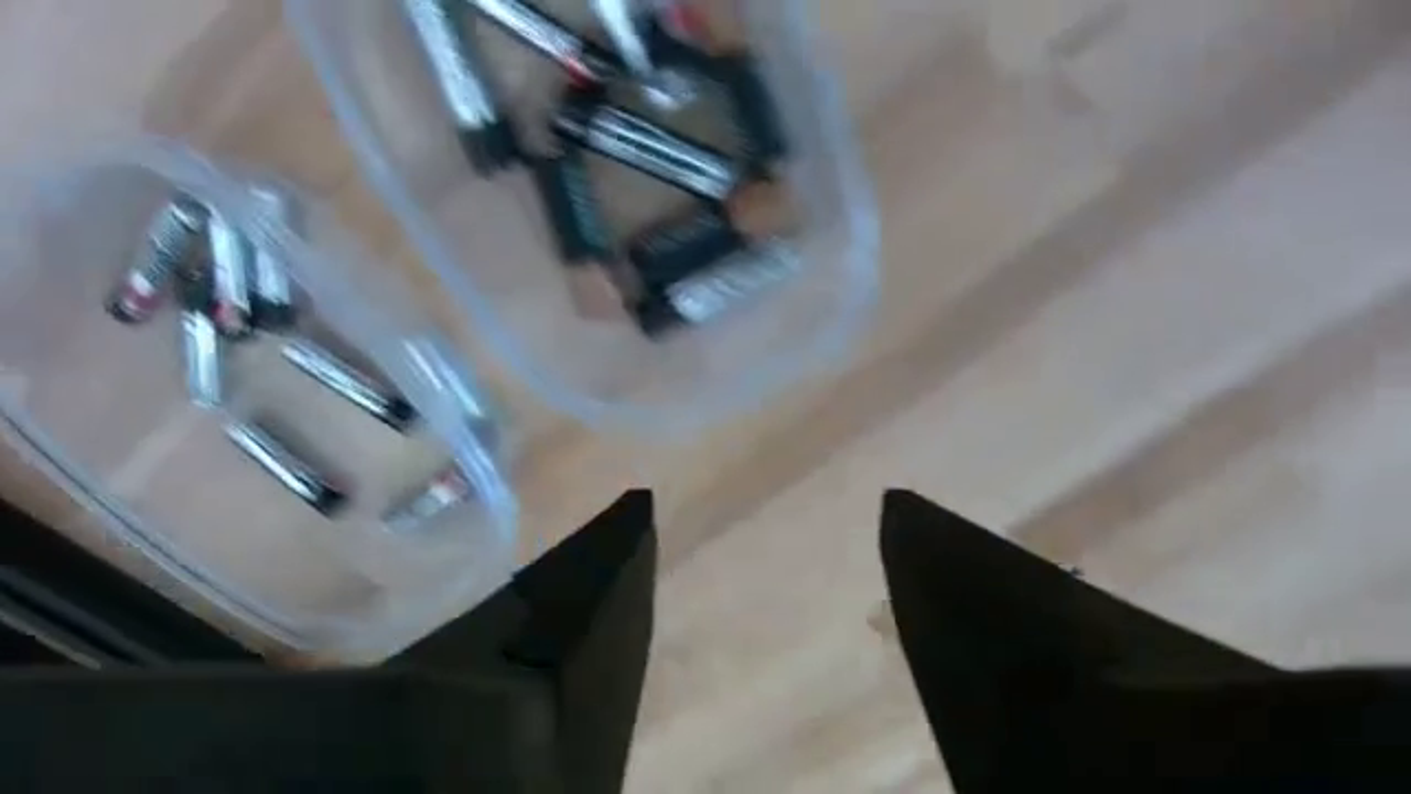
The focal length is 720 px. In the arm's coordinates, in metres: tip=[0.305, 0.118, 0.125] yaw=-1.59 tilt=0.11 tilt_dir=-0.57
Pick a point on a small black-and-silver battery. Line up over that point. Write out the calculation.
Small black-and-silver battery: pixel (316, 488)
Where the gripper would land: (721, 365)
Gap right in the image ~ -0.138 m
Gap up in the image ~ -0.043 m
Image right, in the arm's axes = (cos(yaw), sin(yaw)) = (cos(-1.59), sin(-1.59)) = (-0.019, -1.000)
Image up, in the arm's axes = (-sin(yaw), cos(yaw)) = (1.000, -0.019)
Move = gap right * image right + gap up * image up = -0.138 * (-0.019, -1.000) + (-0.043) * (1.000, -0.019) = (-0.040, 0.139) m
New position = tip + move = (0.305, 0.118) + (-0.040, 0.139) = (0.265, 0.257) m
Length of the move = sqrt((-0.040)**2 + 0.139**2) = 0.145 m
Lined up already (within 0.02 m)? 0.145 >= 0.02, so no
